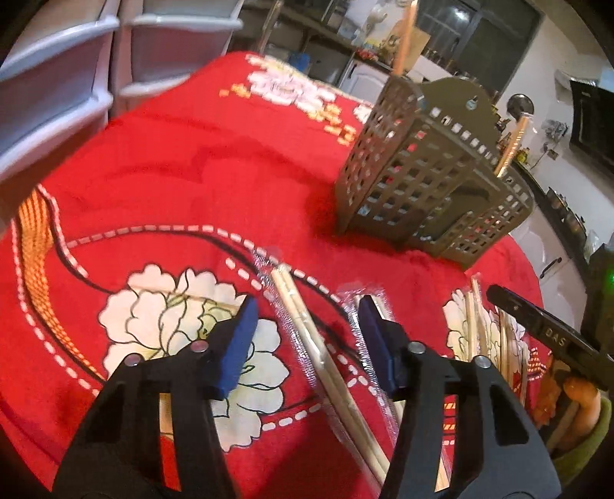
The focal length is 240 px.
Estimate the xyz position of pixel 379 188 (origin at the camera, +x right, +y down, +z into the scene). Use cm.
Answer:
(5.1, -4.0, 15.7)

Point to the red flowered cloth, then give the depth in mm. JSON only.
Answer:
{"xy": [192, 173], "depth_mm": 160}

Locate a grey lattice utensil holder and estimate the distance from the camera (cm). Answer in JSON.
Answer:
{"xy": [430, 173], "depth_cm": 14.3}

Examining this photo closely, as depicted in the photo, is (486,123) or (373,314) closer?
(373,314)

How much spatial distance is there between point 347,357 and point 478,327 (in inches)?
6.11

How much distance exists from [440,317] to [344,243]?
0.100 metres

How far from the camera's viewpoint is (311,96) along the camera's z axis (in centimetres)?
36.3

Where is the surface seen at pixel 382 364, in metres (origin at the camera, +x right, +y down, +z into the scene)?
(0.027, 0.042, 0.074)

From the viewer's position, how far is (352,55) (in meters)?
1.260

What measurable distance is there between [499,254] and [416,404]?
36.0 cm

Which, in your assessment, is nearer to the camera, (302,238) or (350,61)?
(302,238)

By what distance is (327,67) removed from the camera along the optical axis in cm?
137.4

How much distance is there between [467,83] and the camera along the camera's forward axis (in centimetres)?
14.0

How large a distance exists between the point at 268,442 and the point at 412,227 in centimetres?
18.4

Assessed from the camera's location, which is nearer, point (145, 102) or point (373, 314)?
point (373, 314)

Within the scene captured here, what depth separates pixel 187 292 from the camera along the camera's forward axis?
0.109 meters

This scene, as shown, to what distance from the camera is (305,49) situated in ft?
4.329

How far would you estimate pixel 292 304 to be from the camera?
0.429 feet

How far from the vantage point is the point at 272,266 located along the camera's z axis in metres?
0.140
